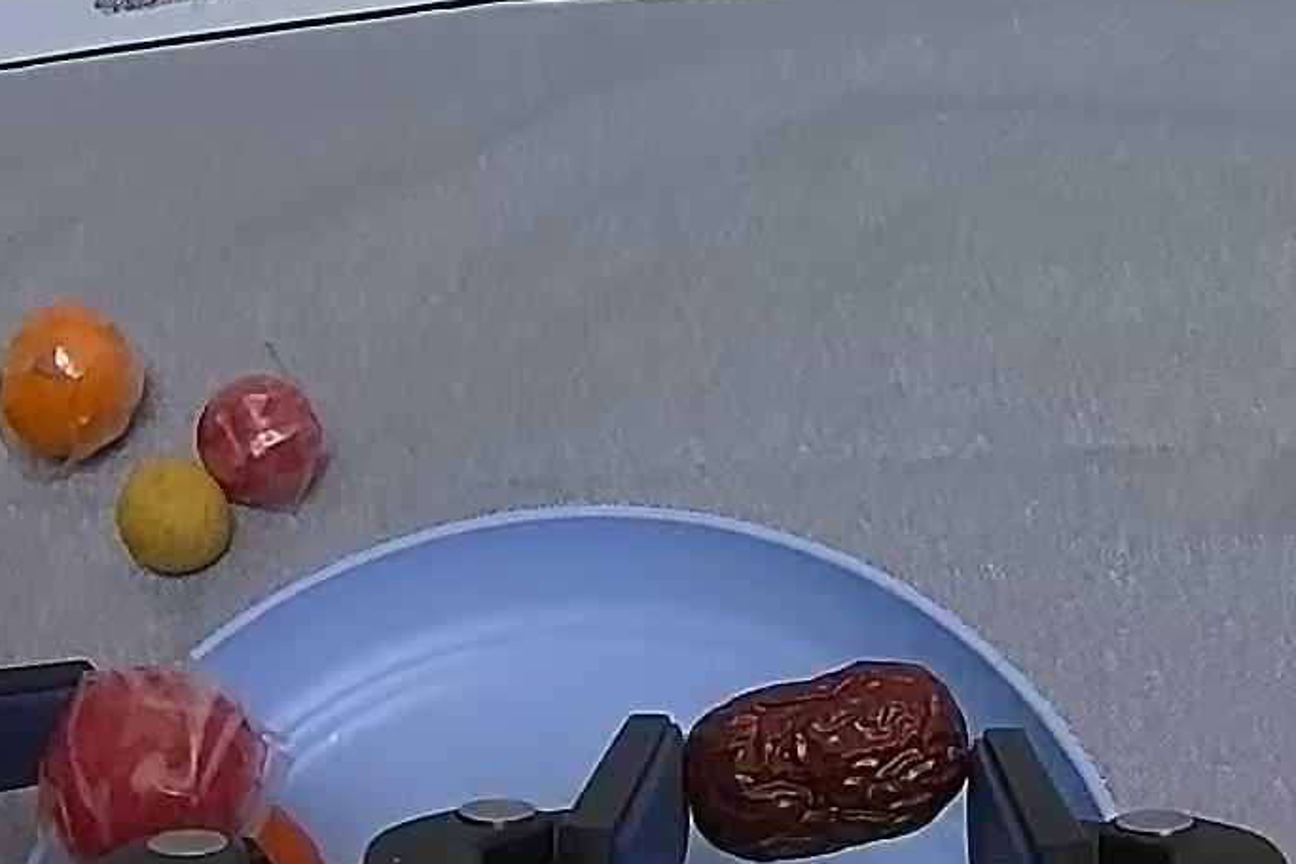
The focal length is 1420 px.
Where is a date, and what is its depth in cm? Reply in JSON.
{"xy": [828, 756], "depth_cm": 13.7}
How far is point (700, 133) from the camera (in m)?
0.390
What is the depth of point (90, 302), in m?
0.361
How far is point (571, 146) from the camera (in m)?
0.390
